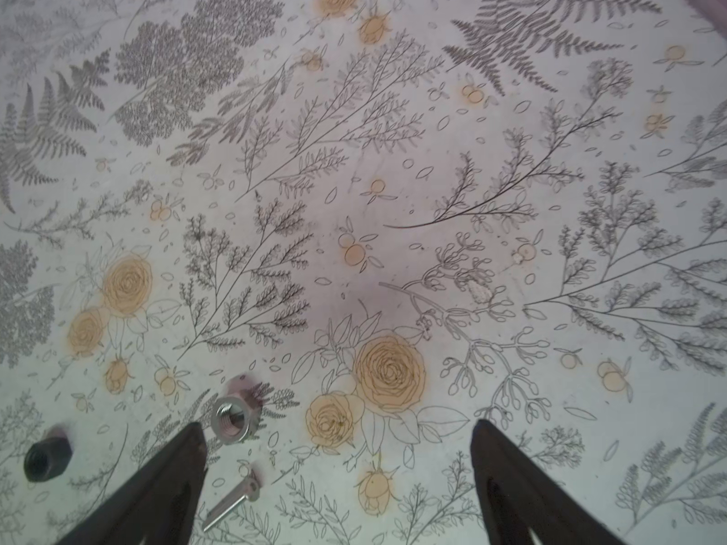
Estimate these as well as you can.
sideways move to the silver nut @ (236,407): 6.1 centimetres left
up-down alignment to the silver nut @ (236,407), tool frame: 6.2 centimetres down
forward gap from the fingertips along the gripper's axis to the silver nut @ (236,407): 6.4 centimetres
